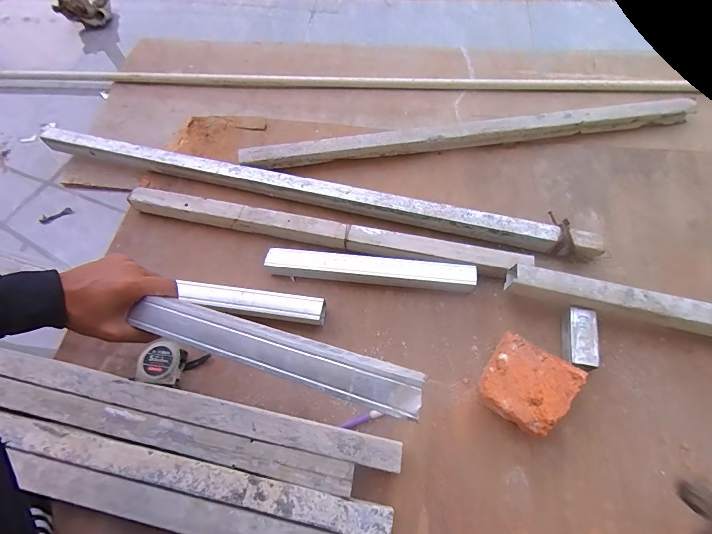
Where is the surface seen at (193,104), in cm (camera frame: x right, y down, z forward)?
(-39.8, -39.7, 86.6)

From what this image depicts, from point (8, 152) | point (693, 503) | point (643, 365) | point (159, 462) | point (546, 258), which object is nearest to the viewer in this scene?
point (693, 503)

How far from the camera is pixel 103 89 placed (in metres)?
0.92

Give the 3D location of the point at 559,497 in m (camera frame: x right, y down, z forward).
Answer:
(0.264, 0.298, 0.458)

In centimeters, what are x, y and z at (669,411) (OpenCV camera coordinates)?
(44.1, 20.3, 49.7)

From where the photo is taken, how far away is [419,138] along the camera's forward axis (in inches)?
27.21

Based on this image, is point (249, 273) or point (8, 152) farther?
point (8, 152)

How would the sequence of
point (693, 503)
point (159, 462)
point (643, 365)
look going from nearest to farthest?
1. point (693, 503)
2. point (159, 462)
3. point (643, 365)

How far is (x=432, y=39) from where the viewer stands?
927 millimetres

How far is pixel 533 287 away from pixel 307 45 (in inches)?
32.40

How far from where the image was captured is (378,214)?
636 mm

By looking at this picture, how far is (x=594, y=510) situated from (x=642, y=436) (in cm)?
12.4

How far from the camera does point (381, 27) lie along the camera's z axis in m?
0.97

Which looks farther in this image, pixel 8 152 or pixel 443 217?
pixel 8 152

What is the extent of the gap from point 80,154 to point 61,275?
1.759 feet

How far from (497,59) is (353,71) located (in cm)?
35.4

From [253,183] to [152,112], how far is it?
0.39 m

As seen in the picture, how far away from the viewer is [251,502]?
43.4 centimetres

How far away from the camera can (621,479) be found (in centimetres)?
46.7

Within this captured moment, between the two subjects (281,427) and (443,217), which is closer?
(281,427)

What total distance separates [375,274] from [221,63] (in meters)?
0.70

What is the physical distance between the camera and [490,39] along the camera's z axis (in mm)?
923

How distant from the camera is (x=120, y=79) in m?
0.88
